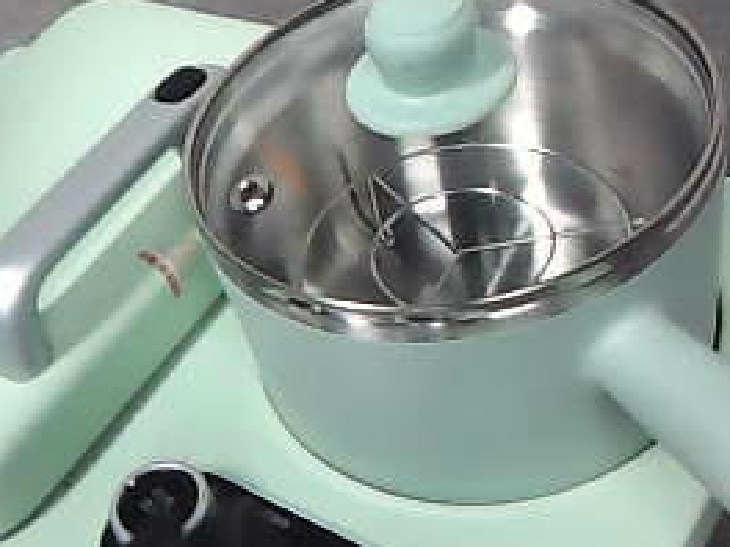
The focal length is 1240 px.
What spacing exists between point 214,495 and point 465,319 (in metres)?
0.11

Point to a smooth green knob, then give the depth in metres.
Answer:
(424,48), 0.336 metres

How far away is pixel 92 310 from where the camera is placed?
42.3cm

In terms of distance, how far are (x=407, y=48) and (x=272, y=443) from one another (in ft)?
0.48

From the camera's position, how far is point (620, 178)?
386mm

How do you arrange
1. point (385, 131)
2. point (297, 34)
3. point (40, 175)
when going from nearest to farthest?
point (385, 131)
point (297, 34)
point (40, 175)

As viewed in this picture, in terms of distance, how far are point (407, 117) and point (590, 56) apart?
2.90 inches

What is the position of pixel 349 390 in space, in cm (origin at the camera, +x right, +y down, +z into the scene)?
(-0.4, 3.3, 35.7)

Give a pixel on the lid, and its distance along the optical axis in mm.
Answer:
(457, 145), 366 mm

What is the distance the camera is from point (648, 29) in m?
0.38

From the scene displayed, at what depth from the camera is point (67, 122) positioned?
504 millimetres

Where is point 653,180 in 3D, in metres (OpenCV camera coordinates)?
(0.082, -0.027, 0.373)

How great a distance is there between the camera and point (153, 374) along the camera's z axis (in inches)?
17.46

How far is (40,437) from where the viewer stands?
40.4 centimetres

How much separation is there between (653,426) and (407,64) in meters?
0.11

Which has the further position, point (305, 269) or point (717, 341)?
point (717, 341)

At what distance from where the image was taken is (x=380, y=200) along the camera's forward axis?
0.40 m

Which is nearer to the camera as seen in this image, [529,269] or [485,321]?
[485,321]

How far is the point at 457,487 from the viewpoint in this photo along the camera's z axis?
379mm
